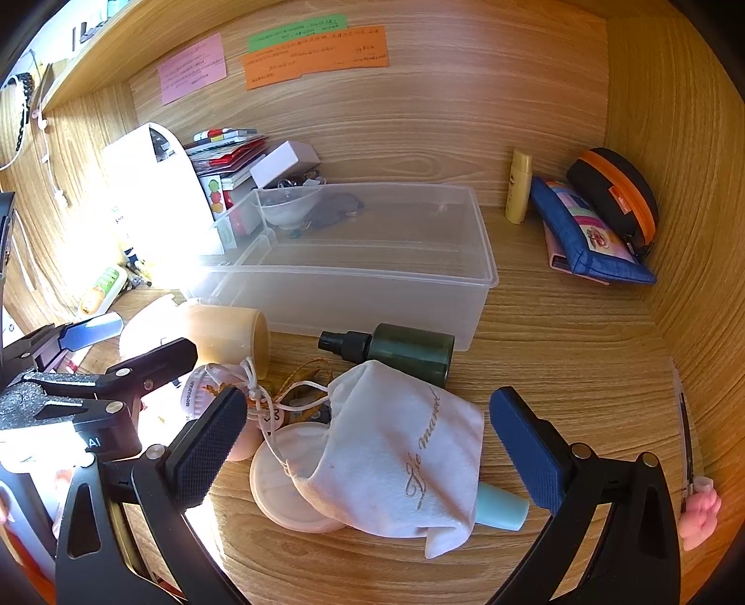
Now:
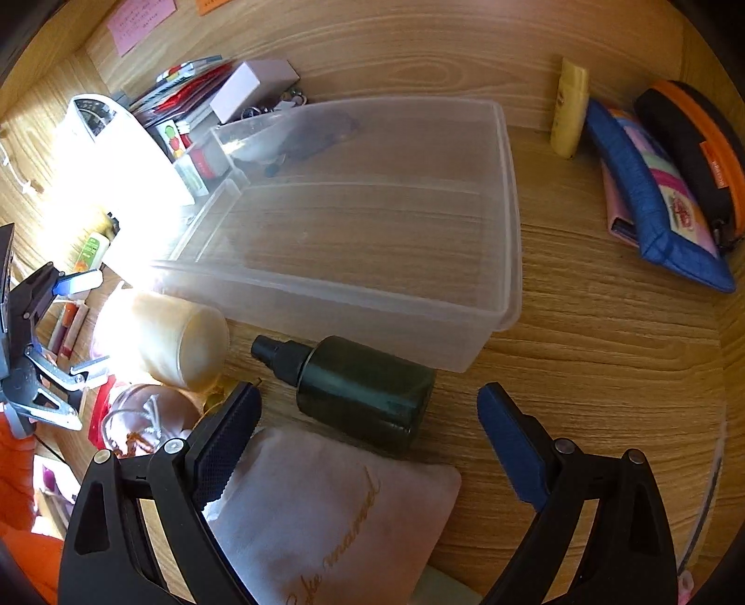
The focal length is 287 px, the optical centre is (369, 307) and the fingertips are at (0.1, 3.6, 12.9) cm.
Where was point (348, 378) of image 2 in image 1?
[401, 345]
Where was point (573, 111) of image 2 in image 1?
[521, 188]
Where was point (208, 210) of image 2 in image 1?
[248, 254]
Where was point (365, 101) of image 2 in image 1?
[370, 185]
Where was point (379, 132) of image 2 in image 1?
[379, 211]
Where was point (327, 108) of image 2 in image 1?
[342, 188]
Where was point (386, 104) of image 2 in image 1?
[386, 188]
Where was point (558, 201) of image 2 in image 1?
[513, 252]
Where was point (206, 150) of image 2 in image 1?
[241, 208]
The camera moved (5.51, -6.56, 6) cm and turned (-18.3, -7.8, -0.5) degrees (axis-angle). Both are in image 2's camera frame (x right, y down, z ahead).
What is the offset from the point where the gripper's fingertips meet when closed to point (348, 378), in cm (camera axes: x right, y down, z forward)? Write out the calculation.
Match in image 1: (401, 345)
Lens distortion: small
With the camera's turn undone = (401, 345) rotated by (18.3, 7.8, 0.5) degrees = (442, 253)
Disparity in y = 253 - 378 = -125 px
Pixels from centre = 253 - 307 = -54 px
Depth = (focal length * move down - pixels from centre * move ahead) / disparity = (287 * (-6.56) - (-54) * 6) / (-125) = (-1882.72 - (-324)) / (-125) = -1558.72 / (-125) = 12.5 cm
Right of the camera = (x - centre x) * depth / focal length = (348 - 369) * 12.5 / 287 = -0.9 cm
Down from the camera = (y - centre y) * depth / focal length = (378 - 307) * 12.5 / 287 = 3.1 cm
From the fingertips = (right, down, depth) - fingertips = (-0.9, 3.1, 12.5) - (0.1, 3.6, 12.9) = (-1.0, -0.5, -0.4) cm
Is that point where the fingertips would close? yes
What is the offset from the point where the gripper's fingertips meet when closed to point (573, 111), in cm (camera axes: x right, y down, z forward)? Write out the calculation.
Match in image 1: (521, 188)
Lens distortion: too large to triangulate
Estimated depth ~ 15.4 cm
Right of the camera ~ 17.4 cm
Down from the camera ~ -16.8 cm
From the fingertips = (right, down, depth) - fingertips = (17.4, -16.8, 15.4) - (0.1, 3.6, 12.9) = (17.3, -20.4, 2.5) cm
Is that point where the fingertips would close? no
